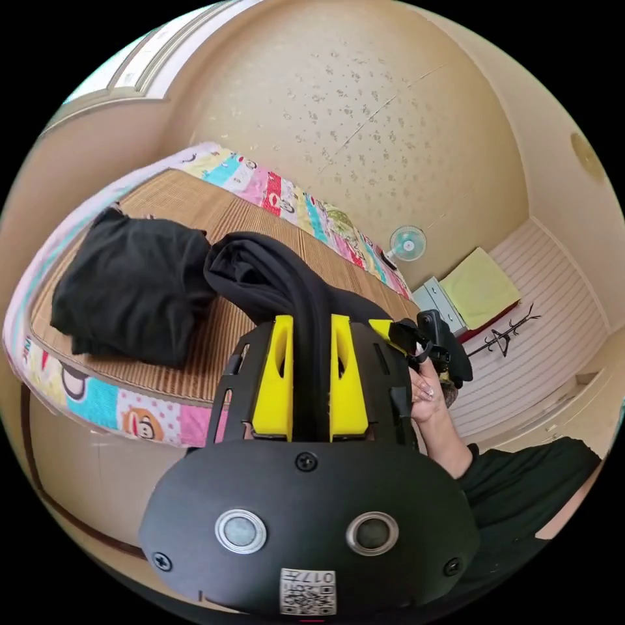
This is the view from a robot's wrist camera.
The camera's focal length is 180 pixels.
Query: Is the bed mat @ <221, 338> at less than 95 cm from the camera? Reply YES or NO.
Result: YES
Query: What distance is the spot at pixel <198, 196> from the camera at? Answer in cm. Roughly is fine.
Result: 57 cm
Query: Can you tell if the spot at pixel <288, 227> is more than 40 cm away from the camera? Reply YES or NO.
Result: YES
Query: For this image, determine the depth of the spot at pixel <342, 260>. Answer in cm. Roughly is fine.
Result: 110 cm
